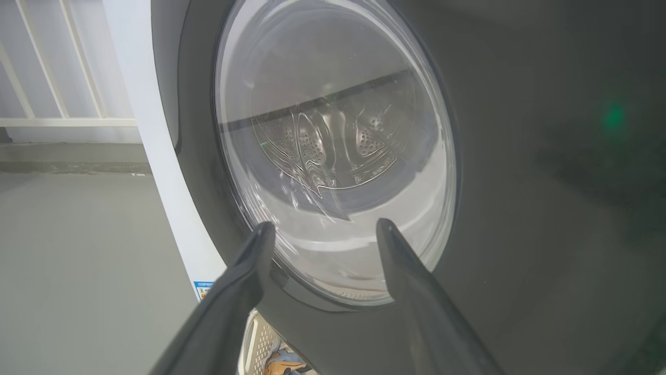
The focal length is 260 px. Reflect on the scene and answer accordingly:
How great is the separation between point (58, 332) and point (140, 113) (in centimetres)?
57.1

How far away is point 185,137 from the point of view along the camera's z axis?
14.03 inches

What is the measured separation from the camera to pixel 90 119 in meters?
1.130

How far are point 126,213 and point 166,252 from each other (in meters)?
0.318

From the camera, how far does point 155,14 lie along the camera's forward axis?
11.64 inches

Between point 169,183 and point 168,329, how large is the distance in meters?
0.369

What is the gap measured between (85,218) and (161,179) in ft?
2.564

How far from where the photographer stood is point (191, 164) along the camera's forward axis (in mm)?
375

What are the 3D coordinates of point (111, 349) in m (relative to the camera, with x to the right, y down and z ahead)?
(-0.458, 0.348, 0.510)

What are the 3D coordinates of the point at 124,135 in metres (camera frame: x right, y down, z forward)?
(-1.030, -0.235, 1.253)

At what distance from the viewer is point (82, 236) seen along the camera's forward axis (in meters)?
0.810

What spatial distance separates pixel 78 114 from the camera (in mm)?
1116

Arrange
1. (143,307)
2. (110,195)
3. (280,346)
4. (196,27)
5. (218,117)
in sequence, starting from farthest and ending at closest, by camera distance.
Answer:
(110,195) > (143,307) > (280,346) > (218,117) > (196,27)

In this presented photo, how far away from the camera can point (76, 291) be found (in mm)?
629

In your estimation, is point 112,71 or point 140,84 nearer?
point 140,84

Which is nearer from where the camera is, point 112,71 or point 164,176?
point 164,176

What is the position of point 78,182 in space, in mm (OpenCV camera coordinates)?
(-1136, 0, 1116)

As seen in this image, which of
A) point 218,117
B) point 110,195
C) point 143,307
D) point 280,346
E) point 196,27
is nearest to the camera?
point 196,27

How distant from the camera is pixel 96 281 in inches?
26.06

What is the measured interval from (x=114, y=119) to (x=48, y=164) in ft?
1.283

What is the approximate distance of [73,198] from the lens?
100.2 cm

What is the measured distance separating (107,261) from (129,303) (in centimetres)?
20.7

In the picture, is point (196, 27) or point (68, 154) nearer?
point (196, 27)
